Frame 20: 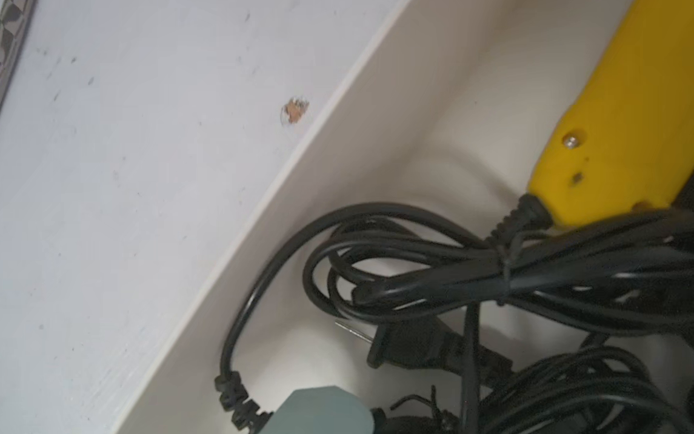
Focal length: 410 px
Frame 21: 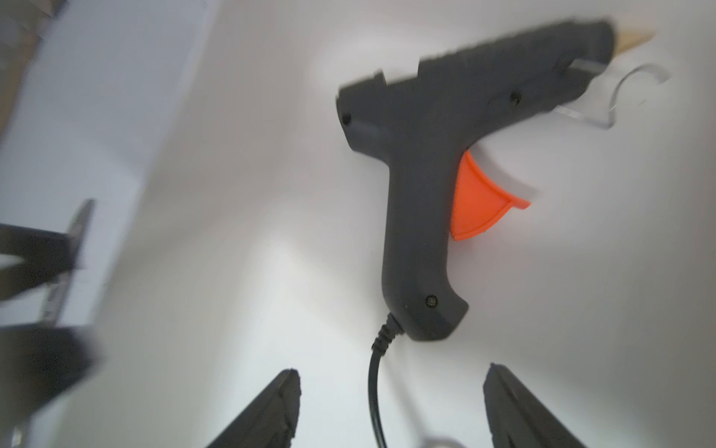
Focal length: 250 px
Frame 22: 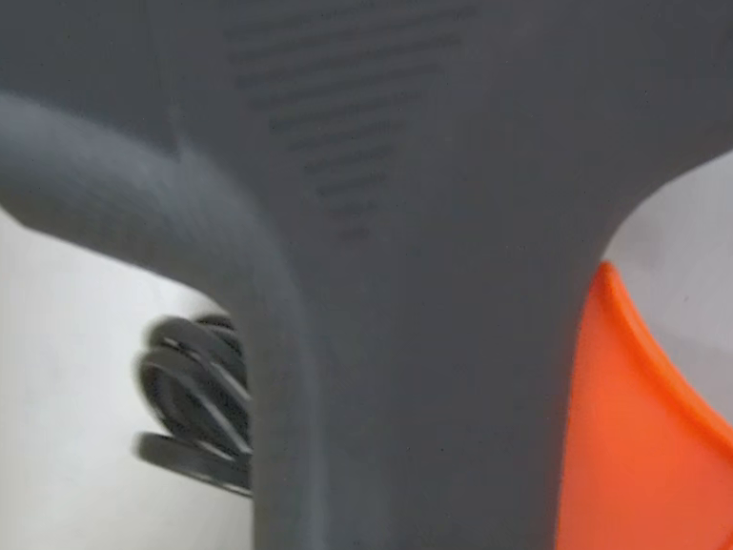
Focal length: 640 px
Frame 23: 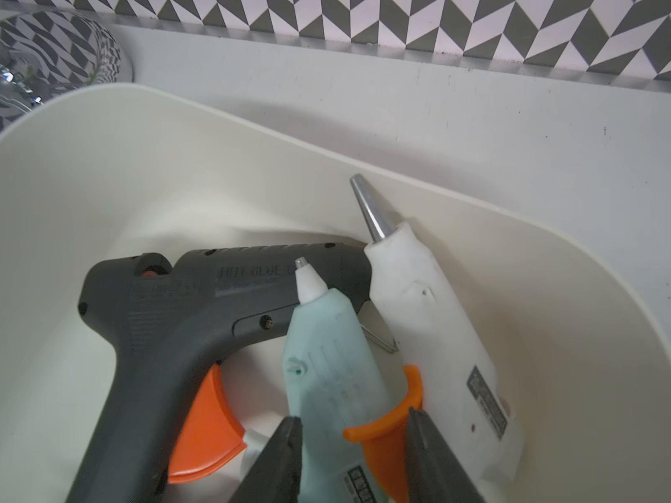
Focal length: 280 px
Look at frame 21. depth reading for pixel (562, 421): 12.9 centimetres
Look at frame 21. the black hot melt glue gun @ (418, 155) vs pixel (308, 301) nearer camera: the black hot melt glue gun @ (418, 155)
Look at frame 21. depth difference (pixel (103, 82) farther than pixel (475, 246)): 8.3 centimetres
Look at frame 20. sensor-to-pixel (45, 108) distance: 17.5 centimetres
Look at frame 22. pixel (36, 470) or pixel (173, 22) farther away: pixel (36, 470)
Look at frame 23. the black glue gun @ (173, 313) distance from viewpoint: 11.6 centimetres
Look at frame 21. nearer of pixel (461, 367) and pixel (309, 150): pixel (461, 367)
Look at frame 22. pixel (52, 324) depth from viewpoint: 13.8 centimetres
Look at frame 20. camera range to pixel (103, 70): 17.2 centimetres
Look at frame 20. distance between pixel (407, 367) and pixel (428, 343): 1.1 centimetres
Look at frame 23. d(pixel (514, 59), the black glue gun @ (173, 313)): 30.5 centimetres
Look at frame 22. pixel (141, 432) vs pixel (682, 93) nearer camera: pixel (682, 93)
